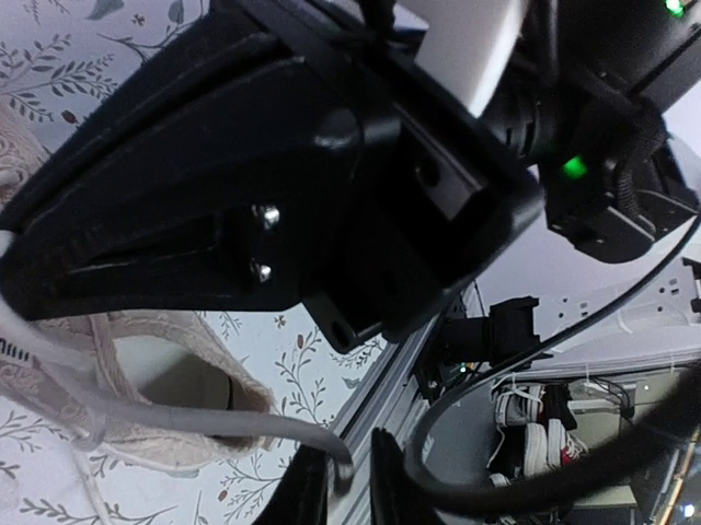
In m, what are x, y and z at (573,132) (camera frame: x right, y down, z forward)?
(0.096, -0.053, 0.133)

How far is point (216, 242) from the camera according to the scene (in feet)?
0.293

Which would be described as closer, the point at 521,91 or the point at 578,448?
the point at 521,91

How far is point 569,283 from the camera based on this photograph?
0.608 metres

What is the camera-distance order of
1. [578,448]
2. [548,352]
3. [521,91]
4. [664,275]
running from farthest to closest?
1. [578,448]
2. [548,352]
3. [664,275]
4. [521,91]

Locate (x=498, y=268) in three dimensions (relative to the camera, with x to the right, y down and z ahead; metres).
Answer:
(0.284, 0.021, 0.663)

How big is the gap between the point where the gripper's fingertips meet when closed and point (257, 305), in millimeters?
46

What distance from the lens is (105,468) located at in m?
0.141

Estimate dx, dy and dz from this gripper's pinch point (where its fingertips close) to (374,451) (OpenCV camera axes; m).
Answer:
(0.006, -0.006, -0.013)

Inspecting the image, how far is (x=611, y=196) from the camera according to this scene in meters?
0.122

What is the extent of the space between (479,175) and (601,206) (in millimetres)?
101

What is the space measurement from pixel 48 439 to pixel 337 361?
23.1 cm

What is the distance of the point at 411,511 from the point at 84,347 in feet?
0.344

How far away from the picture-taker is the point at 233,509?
7.75 inches

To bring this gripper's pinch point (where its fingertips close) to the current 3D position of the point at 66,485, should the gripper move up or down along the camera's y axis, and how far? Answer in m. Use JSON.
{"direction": "down", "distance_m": 0.059}

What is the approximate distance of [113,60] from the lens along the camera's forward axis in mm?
176

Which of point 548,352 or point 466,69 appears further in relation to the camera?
point 548,352

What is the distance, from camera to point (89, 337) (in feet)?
0.325

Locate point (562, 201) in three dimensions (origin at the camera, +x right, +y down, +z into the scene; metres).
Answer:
(0.093, -0.024, 0.142)

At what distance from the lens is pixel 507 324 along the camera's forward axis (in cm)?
42.2

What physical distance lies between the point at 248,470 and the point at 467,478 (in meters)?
0.477

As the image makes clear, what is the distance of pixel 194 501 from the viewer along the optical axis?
0.177 m

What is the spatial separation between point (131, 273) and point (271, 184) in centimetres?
4.3

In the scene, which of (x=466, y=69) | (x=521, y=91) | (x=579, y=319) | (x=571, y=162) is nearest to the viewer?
(x=466, y=69)

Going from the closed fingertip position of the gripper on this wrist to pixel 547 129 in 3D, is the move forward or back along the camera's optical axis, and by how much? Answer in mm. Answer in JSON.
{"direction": "forward", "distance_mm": 24}

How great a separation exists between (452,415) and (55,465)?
0.499m

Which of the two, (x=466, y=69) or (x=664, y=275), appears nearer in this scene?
(x=466, y=69)
